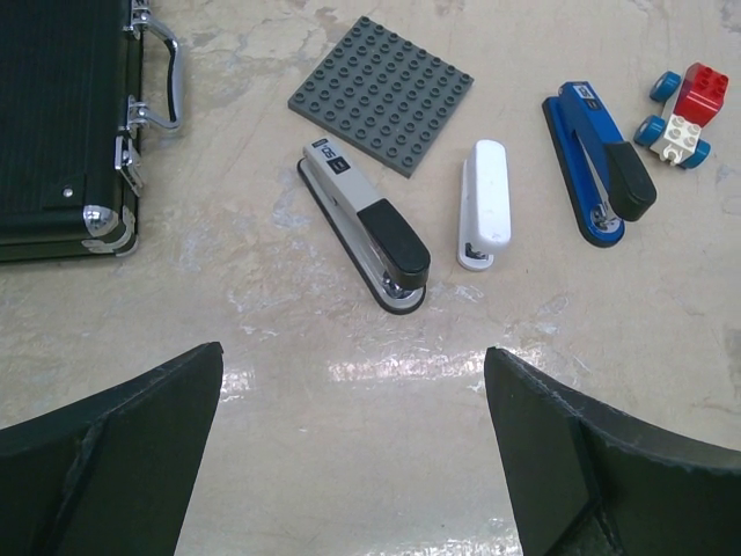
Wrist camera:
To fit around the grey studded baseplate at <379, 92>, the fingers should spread 126 millimeters.
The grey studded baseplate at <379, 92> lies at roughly 412 millimeters from the camera.
